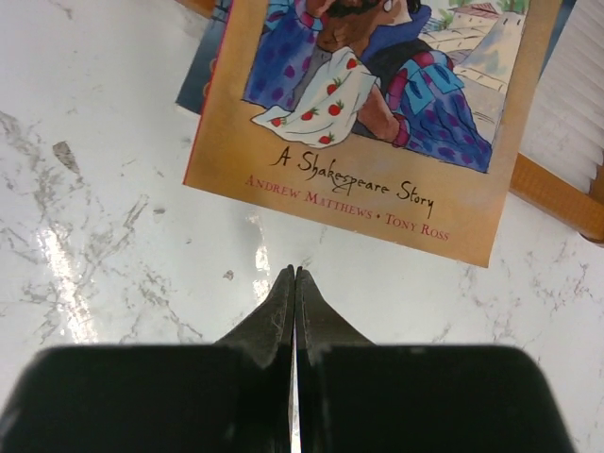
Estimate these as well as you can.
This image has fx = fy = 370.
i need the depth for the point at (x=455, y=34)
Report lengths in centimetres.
15.0
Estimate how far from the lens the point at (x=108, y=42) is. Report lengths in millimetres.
166
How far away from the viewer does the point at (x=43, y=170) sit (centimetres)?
16.7
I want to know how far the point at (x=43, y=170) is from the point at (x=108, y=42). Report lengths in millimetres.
65
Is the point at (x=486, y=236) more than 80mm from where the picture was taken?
yes
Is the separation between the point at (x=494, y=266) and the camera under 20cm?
no
